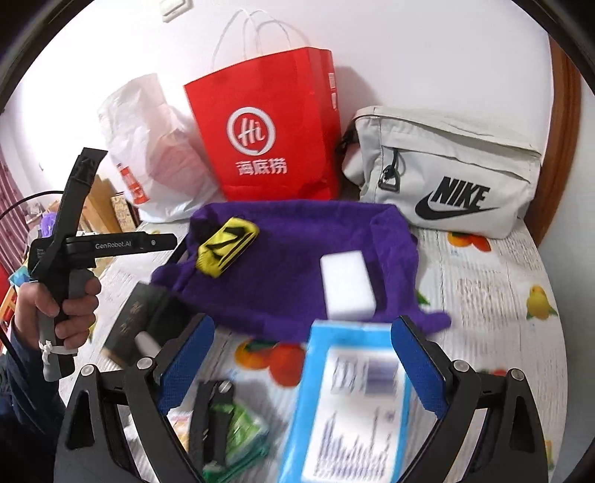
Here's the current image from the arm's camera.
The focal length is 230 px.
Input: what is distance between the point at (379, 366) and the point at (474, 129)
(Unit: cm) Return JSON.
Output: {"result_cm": 34.7}
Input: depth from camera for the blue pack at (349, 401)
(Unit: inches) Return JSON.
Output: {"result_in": 5.5}
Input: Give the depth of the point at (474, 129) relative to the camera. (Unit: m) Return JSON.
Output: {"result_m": 0.233}
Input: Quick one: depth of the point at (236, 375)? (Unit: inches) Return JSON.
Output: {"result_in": 8.7}
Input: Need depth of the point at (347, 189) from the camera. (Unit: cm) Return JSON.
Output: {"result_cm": 43.2}
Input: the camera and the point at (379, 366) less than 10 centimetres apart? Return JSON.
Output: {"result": false}
